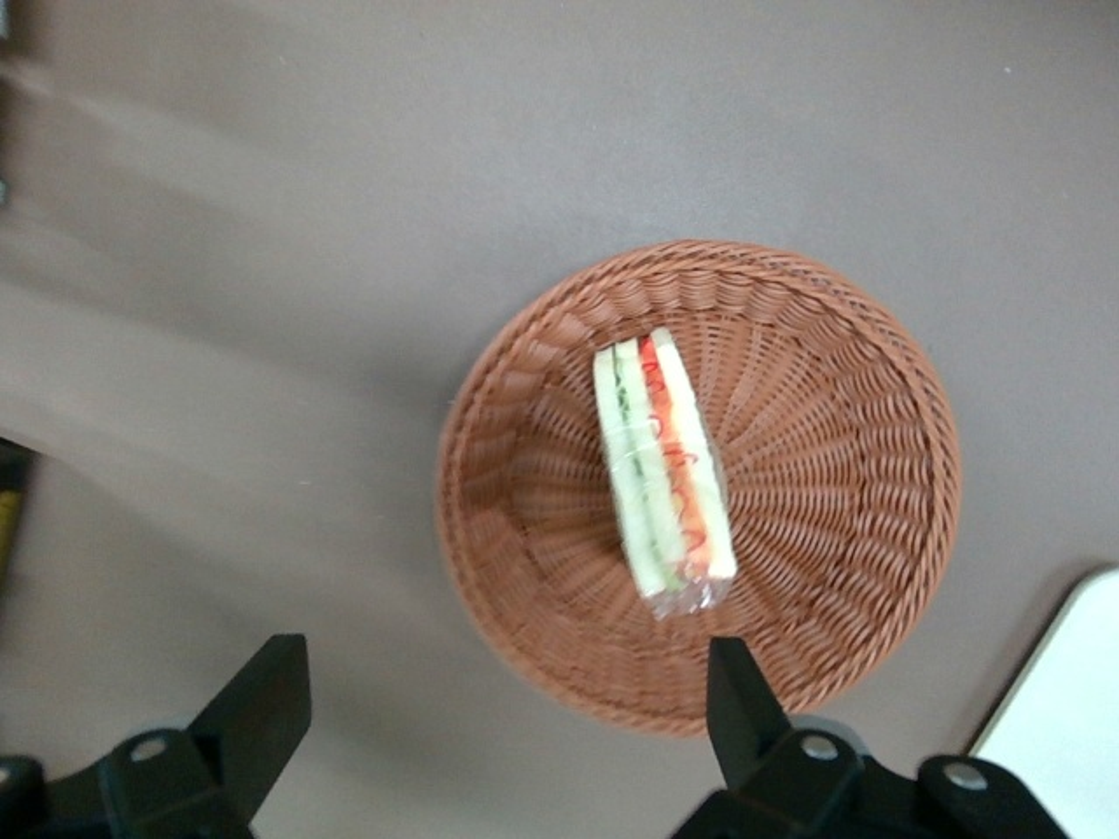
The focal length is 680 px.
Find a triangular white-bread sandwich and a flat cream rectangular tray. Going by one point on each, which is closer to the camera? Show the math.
Triangular white-bread sandwich: pixel (663, 467), depth ≈ 33.8 cm
Flat cream rectangular tray: pixel (1070, 701), depth ≈ 45.8 cm
Compare the depths: 33.8 < 45.8
Closer: triangular white-bread sandwich
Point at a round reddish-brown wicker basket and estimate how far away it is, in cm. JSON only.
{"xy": [875, 579], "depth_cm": 40.8}
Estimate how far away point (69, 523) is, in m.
0.455
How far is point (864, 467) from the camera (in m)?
0.417
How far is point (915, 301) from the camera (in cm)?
40.9
